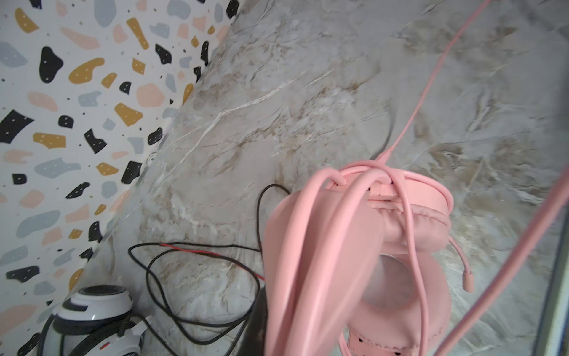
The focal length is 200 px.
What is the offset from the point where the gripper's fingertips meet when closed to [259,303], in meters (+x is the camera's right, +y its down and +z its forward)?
(-0.008, -0.006, -0.012)

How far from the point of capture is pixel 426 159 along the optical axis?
1.067ft

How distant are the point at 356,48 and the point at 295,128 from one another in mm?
206

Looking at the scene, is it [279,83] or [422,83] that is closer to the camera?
[422,83]

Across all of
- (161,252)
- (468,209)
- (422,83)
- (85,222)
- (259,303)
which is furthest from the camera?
(85,222)

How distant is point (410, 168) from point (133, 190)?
0.595m

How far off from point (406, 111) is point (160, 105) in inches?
21.36

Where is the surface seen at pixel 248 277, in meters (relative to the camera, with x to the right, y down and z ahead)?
(-0.056, 0.147, 0.347)

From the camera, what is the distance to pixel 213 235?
386 mm

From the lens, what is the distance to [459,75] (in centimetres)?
34.8

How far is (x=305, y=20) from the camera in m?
0.479

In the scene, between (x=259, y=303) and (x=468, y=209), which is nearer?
(x=259, y=303)

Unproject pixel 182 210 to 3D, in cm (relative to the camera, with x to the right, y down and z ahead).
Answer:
(-20.7, 4.5, 42.2)

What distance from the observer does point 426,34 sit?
1.264 ft

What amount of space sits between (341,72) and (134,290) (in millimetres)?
590

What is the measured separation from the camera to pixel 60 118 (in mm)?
353

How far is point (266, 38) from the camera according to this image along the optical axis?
0.497 meters

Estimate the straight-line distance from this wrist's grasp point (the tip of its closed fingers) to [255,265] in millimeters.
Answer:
271

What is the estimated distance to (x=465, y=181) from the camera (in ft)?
0.994

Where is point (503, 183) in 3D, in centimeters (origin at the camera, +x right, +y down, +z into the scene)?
(32.5, -0.6, 29.0)

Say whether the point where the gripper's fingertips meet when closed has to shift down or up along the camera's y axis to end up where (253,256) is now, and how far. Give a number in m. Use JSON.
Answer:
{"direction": "down", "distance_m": 0.064}

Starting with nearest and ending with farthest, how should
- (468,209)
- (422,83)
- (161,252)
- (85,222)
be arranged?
(468,209) < (422,83) < (161,252) < (85,222)

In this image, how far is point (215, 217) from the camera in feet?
1.301

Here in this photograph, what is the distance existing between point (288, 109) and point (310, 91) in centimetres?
5.8

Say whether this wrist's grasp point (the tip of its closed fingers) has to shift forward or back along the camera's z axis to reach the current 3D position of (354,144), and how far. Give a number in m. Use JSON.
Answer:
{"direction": "forward", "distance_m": 0.269}

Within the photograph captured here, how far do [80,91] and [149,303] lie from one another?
0.389 meters

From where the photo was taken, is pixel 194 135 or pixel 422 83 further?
pixel 194 135
